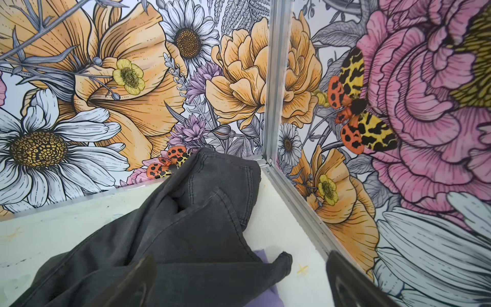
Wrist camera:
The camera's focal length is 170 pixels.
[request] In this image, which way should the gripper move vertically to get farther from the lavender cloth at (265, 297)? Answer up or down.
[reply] Up
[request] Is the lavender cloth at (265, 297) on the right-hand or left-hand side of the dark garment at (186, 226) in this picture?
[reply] Right
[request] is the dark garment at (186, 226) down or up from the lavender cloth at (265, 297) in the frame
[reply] Up
